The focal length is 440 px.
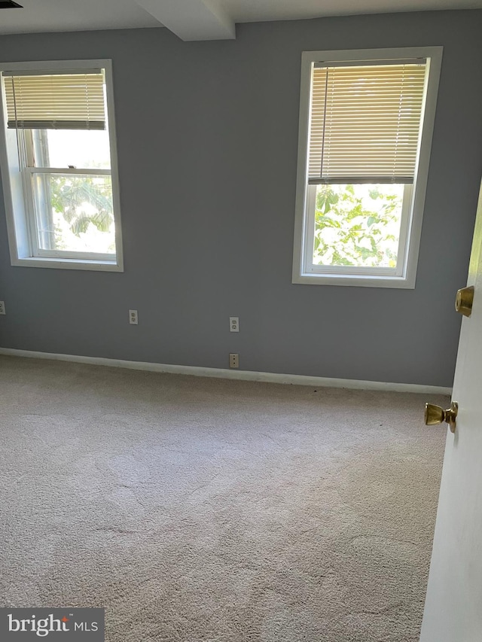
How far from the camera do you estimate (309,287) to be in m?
3.09

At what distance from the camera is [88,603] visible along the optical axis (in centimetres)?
152

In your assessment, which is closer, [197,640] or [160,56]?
[197,640]

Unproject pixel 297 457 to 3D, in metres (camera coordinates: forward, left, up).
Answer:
(2.39, -0.30, -0.74)

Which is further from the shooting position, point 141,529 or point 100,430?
point 100,430

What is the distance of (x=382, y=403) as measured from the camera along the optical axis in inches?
118

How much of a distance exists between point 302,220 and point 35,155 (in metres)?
2.11

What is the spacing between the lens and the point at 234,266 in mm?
3154

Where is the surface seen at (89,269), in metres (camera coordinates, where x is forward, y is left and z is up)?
(3.41, 1.16, 0.39)

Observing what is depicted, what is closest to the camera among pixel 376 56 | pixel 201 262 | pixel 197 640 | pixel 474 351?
pixel 474 351

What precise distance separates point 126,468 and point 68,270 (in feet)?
5.96

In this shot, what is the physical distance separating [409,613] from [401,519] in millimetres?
474

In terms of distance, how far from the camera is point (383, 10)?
2.53 meters

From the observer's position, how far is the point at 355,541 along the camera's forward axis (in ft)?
5.92

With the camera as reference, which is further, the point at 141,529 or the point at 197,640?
the point at 141,529

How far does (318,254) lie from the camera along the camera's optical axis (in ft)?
10.3

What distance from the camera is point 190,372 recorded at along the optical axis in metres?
3.44

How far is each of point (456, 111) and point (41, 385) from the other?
3.27 m

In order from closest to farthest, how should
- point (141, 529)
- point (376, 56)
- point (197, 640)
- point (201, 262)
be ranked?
point (197, 640)
point (141, 529)
point (376, 56)
point (201, 262)

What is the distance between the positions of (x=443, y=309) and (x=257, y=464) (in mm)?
1624

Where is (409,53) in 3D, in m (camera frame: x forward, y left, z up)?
(2.61, -0.99, 1.57)

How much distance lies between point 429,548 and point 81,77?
3453mm

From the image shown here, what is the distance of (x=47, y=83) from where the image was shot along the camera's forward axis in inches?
124
